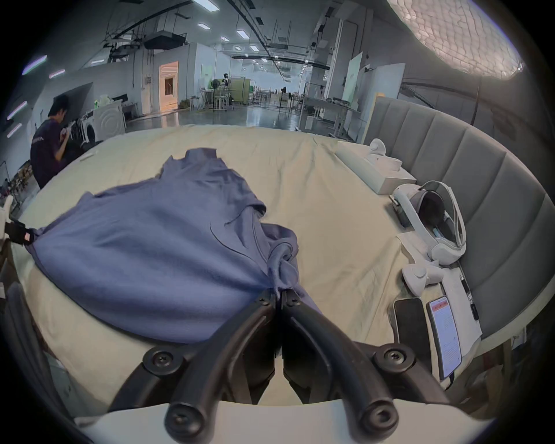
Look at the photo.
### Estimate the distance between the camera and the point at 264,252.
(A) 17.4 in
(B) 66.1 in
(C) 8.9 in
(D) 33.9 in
C

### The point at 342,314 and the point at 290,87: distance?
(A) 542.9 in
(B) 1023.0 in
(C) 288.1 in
C

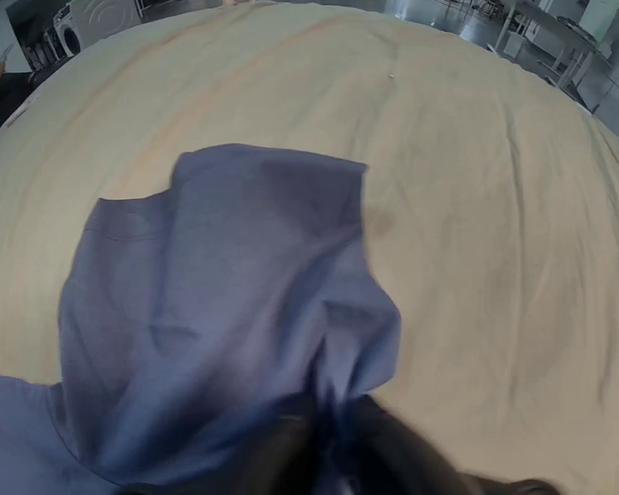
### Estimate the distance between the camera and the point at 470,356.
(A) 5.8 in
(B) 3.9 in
B

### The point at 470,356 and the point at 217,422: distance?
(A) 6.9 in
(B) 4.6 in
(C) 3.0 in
B

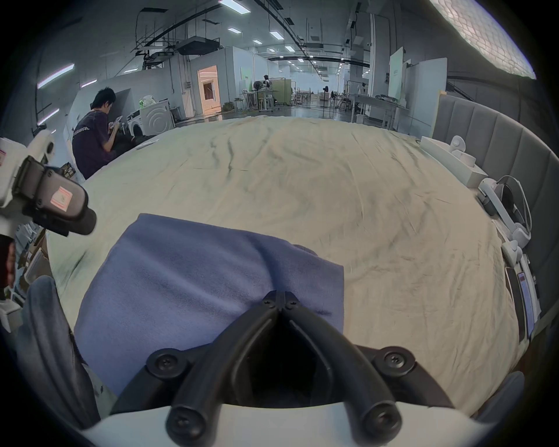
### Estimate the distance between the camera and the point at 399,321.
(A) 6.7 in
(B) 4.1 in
B

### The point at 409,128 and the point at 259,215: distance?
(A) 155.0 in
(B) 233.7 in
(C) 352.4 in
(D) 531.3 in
A

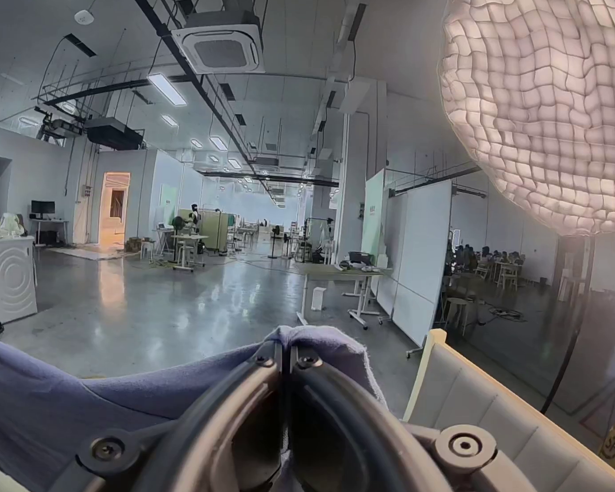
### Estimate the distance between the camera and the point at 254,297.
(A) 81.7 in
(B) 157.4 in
B

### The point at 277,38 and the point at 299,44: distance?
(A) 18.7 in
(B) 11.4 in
A

